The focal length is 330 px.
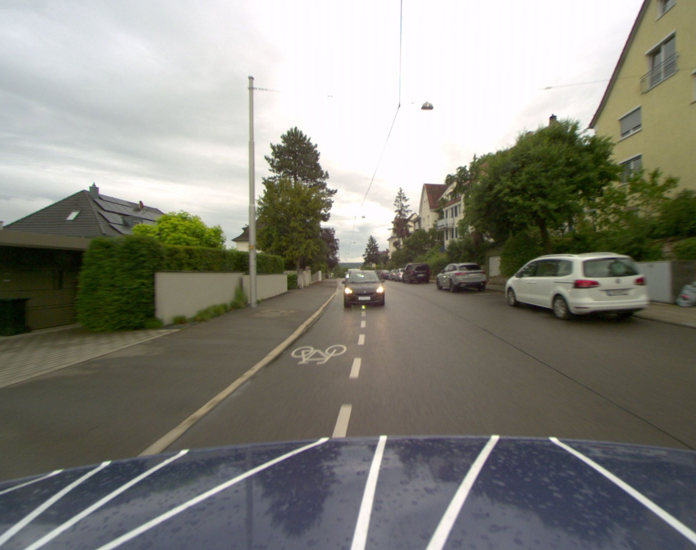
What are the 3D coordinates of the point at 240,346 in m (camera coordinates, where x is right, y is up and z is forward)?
(-2.22, -1.50, 7.32)

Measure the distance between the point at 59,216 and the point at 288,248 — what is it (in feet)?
63.9

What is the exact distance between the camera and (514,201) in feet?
49.6

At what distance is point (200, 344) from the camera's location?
293 inches

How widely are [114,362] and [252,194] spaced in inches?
298

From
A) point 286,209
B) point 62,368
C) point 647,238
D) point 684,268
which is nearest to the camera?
point 62,368

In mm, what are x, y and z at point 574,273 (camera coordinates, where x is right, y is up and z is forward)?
(5495, 28, 7441)

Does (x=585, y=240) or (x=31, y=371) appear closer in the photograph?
(x=31, y=371)

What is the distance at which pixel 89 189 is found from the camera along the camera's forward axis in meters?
33.2

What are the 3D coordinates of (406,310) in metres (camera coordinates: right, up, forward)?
(2.18, -1.29, 11.94)

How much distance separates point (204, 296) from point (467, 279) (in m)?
12.6

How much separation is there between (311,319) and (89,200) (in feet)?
104

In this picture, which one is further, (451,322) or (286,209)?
(286,209)

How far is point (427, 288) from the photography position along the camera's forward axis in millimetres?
22125

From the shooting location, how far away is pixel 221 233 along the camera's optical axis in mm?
17095

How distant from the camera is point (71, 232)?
29.7 metres

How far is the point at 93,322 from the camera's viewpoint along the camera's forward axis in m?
8.69

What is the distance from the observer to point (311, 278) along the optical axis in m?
30.8

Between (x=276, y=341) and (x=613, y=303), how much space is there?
308 inches

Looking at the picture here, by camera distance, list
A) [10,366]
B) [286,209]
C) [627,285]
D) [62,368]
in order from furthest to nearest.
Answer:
[286,209] > [627,285] > [10,366] > [62,368]

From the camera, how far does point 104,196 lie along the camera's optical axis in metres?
34.8

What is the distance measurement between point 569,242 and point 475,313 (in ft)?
41.5

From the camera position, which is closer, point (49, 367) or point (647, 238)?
point (49, 367)
